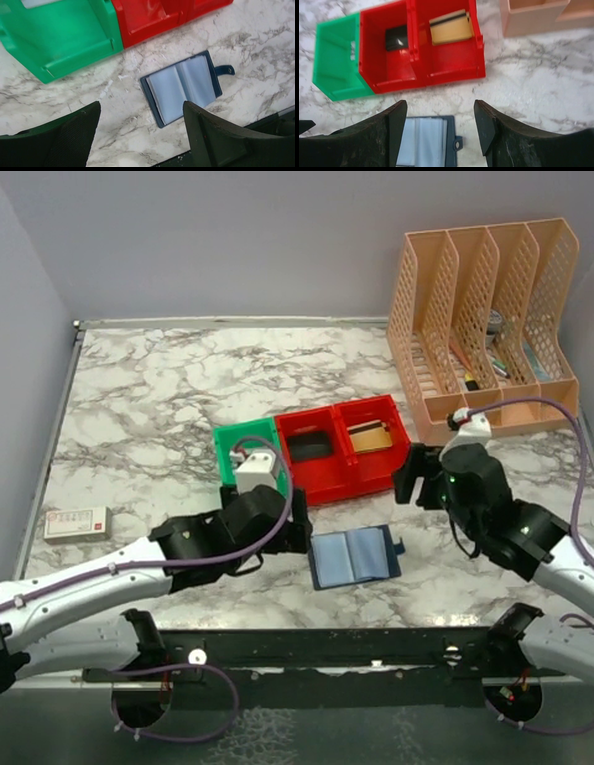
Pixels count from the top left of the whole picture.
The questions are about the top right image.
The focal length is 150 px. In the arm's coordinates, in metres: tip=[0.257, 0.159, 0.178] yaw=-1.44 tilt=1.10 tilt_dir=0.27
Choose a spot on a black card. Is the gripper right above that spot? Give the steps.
Black card: pixel (396, 37)
Spot straight below the gripper: (465, 109)
Gap right in the image ≈ -0.160 m
Gap up in the image ≈ 0.175 m
Image right, in the arm's axes = (cos(yaw), sin(yaw)) = (cos(-1.44), sin(-1.44)) = (0.130, -0.991)
Image up, in the arm's axes = (-sin(yaw), cos(yaw)) = (0.991, 0.130)
Move = gap right · image right + gap up · image up = -0.160 · (0.130, -0.991) + 0.175 · (0.991, 0.130) = (0.153, 0.181) m
Goal = tip + move = (0.257, 0.159) + (0.153, 0.181) = (0.410, 0.340) m
Length of the move = √(0.153² + 0.181²) = 0.237 m
Lined up (within 0.02 m)? 0.237 ≥ 0.02, so no
